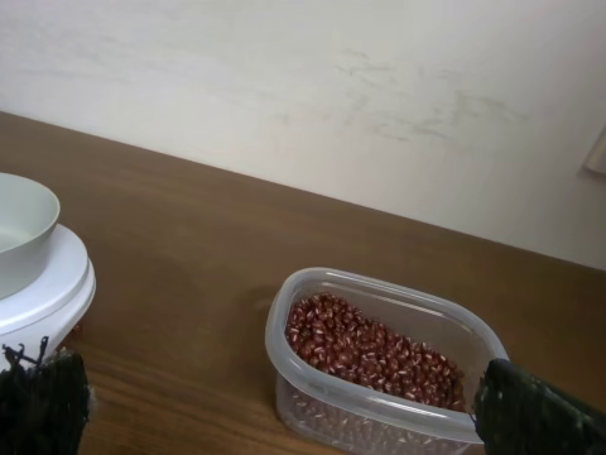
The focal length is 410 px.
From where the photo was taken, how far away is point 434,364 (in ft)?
0.987

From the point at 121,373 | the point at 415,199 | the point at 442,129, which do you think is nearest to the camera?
the point at 121,373

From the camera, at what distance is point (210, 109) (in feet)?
1.979

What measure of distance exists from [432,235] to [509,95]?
0.703 ft

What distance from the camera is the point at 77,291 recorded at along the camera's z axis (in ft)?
0.988

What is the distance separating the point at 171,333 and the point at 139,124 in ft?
1.364

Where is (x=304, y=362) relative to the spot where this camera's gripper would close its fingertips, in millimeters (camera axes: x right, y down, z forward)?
(5, 48, 157)

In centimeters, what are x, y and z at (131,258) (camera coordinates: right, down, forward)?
(-16.5, 3.0, 38.9)

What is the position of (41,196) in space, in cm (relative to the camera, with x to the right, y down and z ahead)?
(-19.9, -2.4, 30.2)

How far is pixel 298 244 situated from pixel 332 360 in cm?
24.1

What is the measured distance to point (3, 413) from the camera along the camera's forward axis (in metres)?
0.066

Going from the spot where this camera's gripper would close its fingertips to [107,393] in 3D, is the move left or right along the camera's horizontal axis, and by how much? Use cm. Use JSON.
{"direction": "left", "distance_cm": 12.6}

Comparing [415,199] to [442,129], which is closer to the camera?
[442,129]

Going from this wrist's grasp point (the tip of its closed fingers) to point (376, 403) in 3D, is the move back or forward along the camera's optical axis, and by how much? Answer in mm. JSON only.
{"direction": "forward", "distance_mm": 133}

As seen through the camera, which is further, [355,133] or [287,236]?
[355,133]

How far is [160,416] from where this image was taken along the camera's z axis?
0.857 feet

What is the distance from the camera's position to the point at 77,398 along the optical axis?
88 mm

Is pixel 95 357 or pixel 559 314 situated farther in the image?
pixel 559 314

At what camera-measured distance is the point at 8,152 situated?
20.34 inches

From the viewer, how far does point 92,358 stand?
0.934 feet

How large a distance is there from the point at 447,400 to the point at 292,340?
0.364 ft

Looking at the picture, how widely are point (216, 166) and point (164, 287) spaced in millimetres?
314

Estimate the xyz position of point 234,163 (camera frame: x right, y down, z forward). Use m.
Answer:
(-0.108, -0.100, 0.638)

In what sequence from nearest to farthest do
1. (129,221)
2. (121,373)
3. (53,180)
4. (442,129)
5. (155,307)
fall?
(121,373), (155,307), (129,221), (53,180), (442,129)

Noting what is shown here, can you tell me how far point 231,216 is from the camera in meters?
0.510

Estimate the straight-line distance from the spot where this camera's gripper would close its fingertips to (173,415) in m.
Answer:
0.208

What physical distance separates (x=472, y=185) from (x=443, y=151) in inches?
2.78
